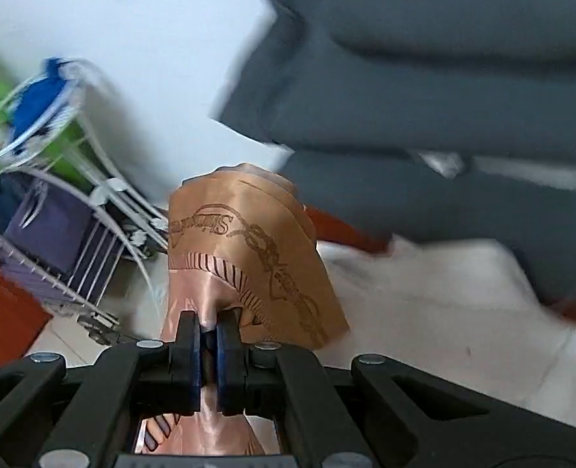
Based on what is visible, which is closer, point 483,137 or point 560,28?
point 560,28

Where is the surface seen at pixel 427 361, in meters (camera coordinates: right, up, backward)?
(0.082, -0.073, -0.266)

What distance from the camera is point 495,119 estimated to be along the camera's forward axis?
280 millimetres

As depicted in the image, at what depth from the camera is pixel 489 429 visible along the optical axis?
0.068 m

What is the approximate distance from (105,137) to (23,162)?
1.191 ft

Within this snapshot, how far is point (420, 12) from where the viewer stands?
0.878ft

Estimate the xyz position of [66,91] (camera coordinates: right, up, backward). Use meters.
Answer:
(-0.502, 0.329, -0.992)

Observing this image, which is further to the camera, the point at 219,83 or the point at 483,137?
the point at 219,83

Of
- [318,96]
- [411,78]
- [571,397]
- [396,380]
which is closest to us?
[396,380]

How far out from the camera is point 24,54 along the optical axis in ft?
3.569

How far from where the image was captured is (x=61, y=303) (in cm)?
140.8

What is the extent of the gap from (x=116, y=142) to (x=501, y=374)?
1255mm

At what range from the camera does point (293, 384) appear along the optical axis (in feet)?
0.276

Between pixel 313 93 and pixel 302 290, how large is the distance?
0.255 meters

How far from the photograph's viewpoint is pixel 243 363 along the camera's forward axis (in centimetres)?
10.1

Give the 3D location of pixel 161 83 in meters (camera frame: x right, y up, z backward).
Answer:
(-0.247, 0.301, -0.908)

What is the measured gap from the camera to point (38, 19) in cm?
90.6

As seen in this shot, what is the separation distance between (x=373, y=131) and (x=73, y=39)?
853 millimetres

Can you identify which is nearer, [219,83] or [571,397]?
[571,397]

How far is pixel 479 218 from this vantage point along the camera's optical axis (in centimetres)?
32.4

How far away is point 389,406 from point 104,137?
1.381 m

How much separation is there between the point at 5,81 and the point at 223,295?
1473 millimetres

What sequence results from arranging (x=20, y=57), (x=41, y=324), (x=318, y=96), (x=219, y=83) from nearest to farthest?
(x=318, y=96), (x=219, y=83), (x=20, y=57), (x=41, y=324)
